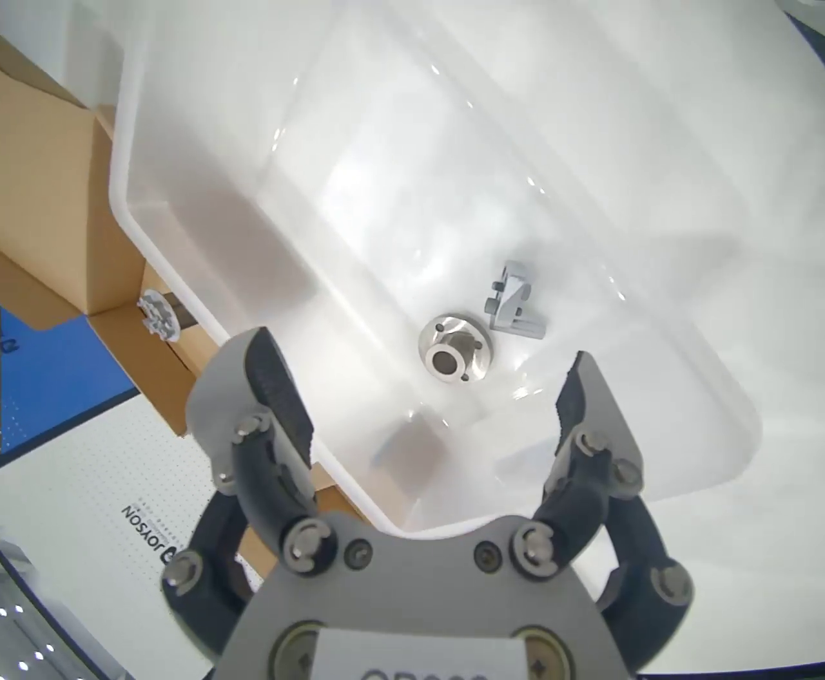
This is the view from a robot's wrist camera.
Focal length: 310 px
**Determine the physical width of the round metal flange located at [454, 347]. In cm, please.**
Width-wise, the round metal flange located at [454, 347] comes in at 5.2 cm.

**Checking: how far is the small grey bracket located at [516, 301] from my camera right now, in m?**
Seen from the camera, the small grey bracket located at [516, 301] lies at a depth of 0.182 m.

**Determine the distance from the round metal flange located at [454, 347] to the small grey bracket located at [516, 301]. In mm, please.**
The actual distance between the round metal flange located at [454, 347] and the small grey bracket located at [516, 301] is close to 50 mm.

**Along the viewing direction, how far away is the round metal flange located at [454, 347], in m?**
The round metal flange located at [454, 347] sits 0.209 m from the camera.

